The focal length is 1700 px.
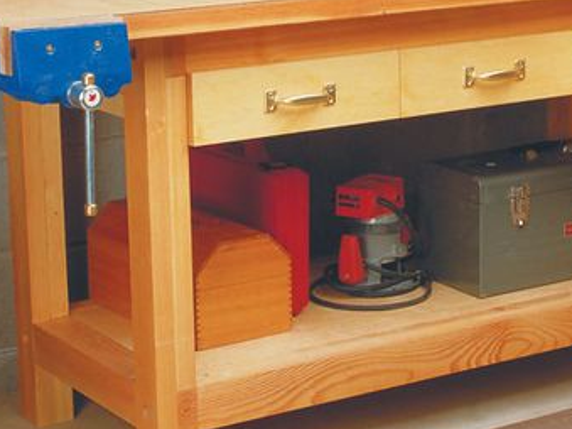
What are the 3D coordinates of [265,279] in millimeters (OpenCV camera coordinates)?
(-37, 121, 3176)

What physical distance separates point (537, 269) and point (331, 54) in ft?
2.68

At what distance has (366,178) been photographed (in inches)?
139

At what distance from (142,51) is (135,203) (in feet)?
0.91

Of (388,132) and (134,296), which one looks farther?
(388,132)

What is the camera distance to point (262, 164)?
337cm

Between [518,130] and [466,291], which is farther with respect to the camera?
[518,130]

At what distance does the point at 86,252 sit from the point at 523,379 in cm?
96

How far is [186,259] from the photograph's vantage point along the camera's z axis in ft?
9.53

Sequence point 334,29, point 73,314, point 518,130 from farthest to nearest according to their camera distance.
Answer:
point 518,130
point 73,314
point 334,29

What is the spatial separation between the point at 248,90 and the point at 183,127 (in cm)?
13

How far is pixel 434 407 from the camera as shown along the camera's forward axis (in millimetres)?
3474

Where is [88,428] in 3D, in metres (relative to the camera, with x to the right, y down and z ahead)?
(-0.39, 0.43, 3.44)

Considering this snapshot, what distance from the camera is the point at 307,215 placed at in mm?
3402

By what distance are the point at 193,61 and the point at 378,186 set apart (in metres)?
0.80

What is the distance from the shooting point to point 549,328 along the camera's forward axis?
3386 mm

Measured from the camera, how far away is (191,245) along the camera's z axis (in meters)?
3.01

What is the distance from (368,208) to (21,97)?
114 centimetres

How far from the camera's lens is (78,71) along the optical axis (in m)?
2.50

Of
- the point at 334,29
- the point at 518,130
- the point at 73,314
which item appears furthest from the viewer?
the point at 518,130

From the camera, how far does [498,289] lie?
3.44 meters

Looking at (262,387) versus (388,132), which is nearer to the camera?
(262,387)

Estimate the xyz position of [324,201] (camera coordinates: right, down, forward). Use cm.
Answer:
(9, -3, 388)
